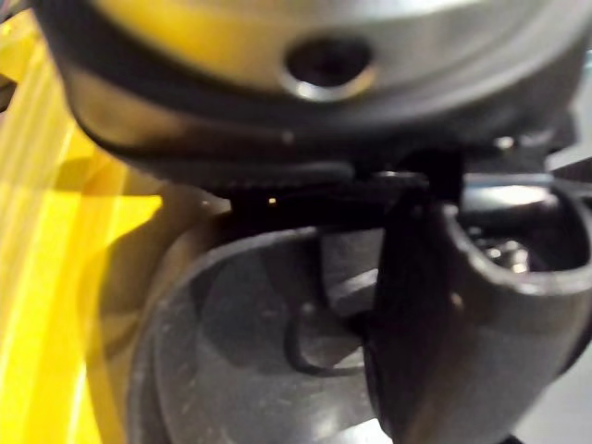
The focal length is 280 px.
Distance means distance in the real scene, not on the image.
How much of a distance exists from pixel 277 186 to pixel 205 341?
0.209 ft

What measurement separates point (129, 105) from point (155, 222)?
54 mm

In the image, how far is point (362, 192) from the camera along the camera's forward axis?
0.064 metres

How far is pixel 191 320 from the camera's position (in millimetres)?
84

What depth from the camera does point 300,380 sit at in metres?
0.113

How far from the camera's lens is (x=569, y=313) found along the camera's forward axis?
42mm

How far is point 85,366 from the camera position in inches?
3.00

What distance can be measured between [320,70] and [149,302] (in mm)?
62

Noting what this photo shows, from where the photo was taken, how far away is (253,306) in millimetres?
101

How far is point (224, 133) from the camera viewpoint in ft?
0.163

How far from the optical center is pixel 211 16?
0.127 feet

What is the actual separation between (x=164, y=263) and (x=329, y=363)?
0.073 meters

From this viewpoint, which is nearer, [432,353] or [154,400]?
[432,353]

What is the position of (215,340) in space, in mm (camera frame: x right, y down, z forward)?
(-33, 36, 99)

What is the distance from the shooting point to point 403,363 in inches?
2.57

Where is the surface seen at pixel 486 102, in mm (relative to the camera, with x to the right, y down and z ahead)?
(32, -24, 49)

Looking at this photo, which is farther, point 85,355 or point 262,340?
point 262,340

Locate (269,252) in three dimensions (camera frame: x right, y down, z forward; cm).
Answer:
(-1.3, 0.4, 9.4)

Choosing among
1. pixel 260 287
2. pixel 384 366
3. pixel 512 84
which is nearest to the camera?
pixel 512 84

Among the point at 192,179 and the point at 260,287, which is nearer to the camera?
the point at 192,179

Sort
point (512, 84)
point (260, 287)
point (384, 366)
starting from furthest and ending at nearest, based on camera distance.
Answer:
point (260, 287) > point (384, 366) > point (512, 84)

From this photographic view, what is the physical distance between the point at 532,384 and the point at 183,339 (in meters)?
0.085

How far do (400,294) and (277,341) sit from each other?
0.060 m
